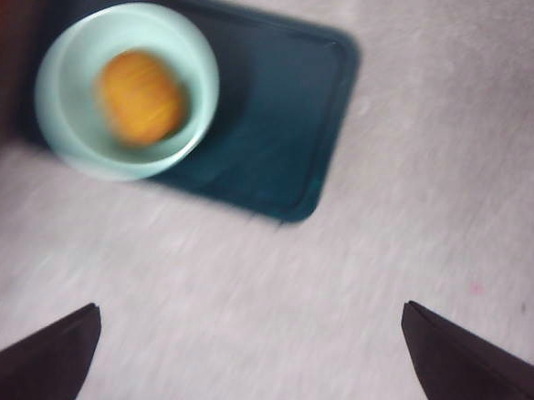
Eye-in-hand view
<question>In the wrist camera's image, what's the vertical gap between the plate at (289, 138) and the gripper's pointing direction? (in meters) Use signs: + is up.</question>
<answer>0.011</answer>
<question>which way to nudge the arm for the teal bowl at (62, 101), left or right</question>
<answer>left</answer>
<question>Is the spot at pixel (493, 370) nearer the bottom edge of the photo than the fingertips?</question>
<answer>Yes.</answer>
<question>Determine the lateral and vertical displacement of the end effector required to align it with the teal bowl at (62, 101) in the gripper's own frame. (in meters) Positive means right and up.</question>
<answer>(-0.139, 0.042)</answer>
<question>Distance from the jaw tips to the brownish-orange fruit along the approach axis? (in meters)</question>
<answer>0.213</answer>
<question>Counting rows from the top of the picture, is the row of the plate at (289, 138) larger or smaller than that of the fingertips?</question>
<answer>Smaller.</answer>
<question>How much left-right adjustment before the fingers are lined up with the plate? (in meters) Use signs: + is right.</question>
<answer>0.031</answer>
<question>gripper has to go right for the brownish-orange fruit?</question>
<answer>No.</answer>
